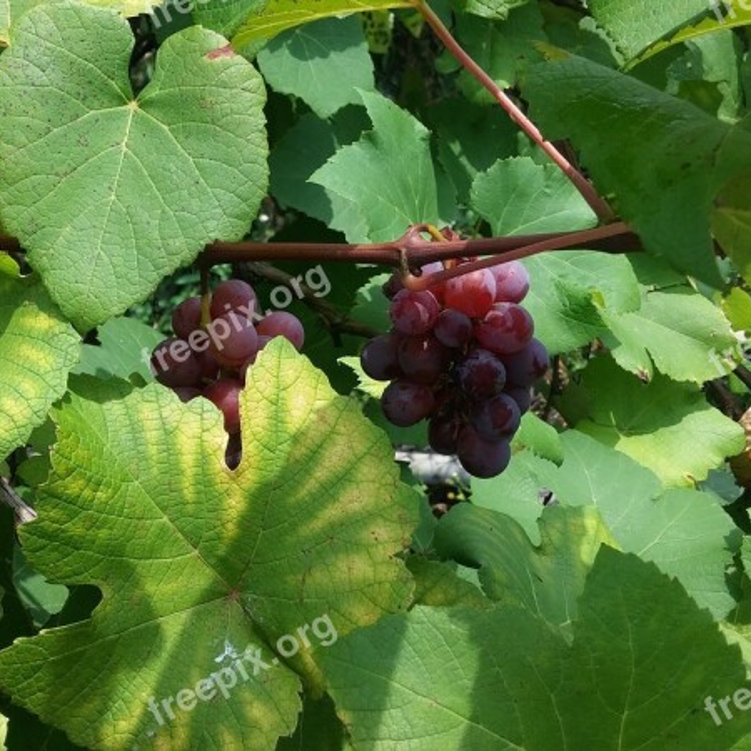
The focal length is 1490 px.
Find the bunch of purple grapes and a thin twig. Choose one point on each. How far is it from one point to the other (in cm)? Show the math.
Bunch of purple grapes: pixel (461, 362), depth ≈ 64.1 cm
Thin twig: pixel (518, 254), depth ≈ 56.6 cm
Offset in the image plane ≈ 4.2 cm
Depth offset = 64.1 − 56.6 = 7.5 cm
Straight-line distance = √(offset in the image plane² + depth offset²) = √(4.2² + 7.5²) = 8.6 cm
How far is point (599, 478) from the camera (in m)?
0.82
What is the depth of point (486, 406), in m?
0.64
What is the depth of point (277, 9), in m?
0.65
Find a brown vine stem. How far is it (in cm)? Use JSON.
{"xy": [418, 249], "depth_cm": 60.5}
